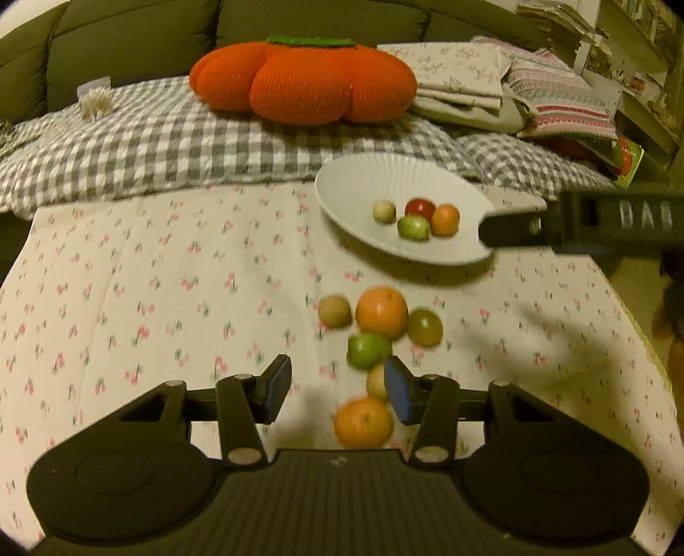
Let me know whether the olive-green fruit at 425,328 is farther from the camera than 100 millimetres. (yes/no)
yes
Verify: the spot at 230,430 has smaller depth from the camera than the brownish fruit at 335,312. (yes/no)
yes
how about the spot at 272,328, is it farther than 580 millimetres from the camera
(yes/no)
no
So how far away from us is the spot at 470,198 in this picture, in millimetres? A rough figure will do.
Depth: 373 millimetres.
how far away is the spot at 589,286 from the camera in this shot
(Unit: millimetres) A rough figure will do.
That's 335 millimetres.
In this picture, how far from the camera is the spot at 469,222, in millimetres? A rough figure will do.
Somewhere near 352 millimetres.
